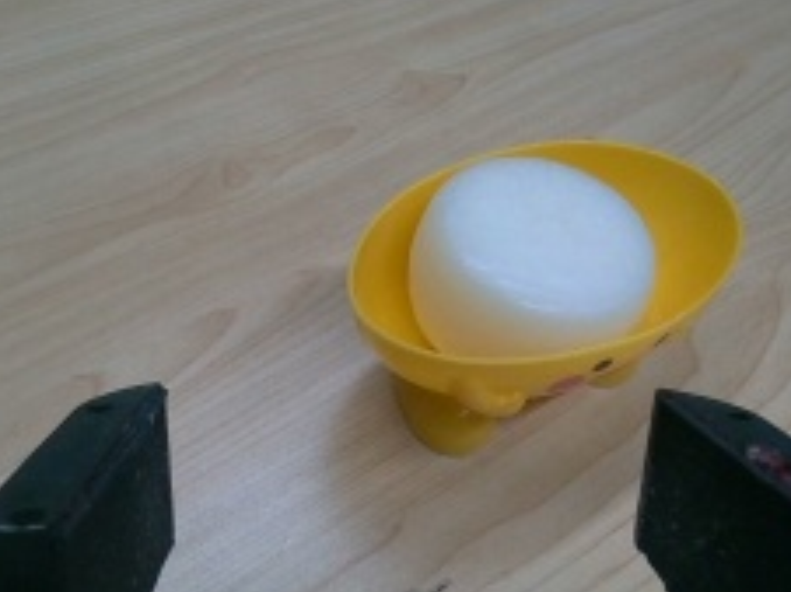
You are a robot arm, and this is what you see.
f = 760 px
### Is the white ball narrow enough to go between the gripper's fingers at their full opening of 50 millimeters? True or false?
false

### Starting from the small yellow bowl located at (460, 390), which way in the image do you go to reach the white ball: up or down?
up

